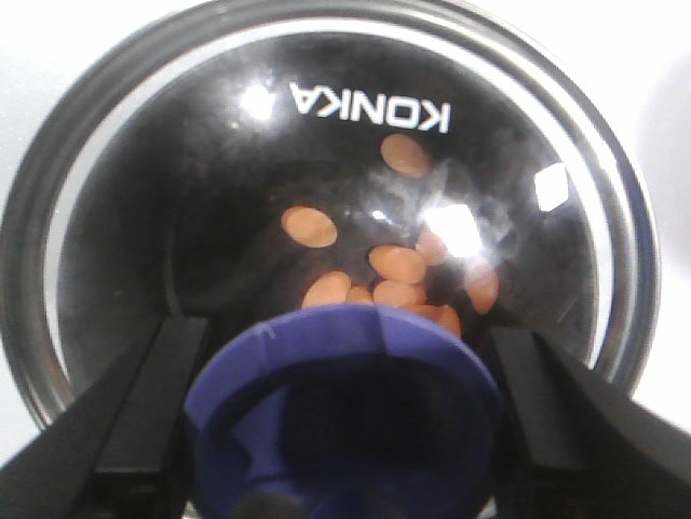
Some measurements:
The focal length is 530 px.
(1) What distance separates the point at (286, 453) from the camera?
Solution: Estimated at 8.0 centimeters.
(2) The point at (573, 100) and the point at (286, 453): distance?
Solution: ~11.0 centimeters
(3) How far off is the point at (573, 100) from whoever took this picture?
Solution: It's roughly 13.6 centimeters from the lens.
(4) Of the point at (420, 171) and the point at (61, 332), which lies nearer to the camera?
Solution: The point at (61, 332) is closer to the camera.
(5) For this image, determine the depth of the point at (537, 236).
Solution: 15.8 centimeters, roughly.
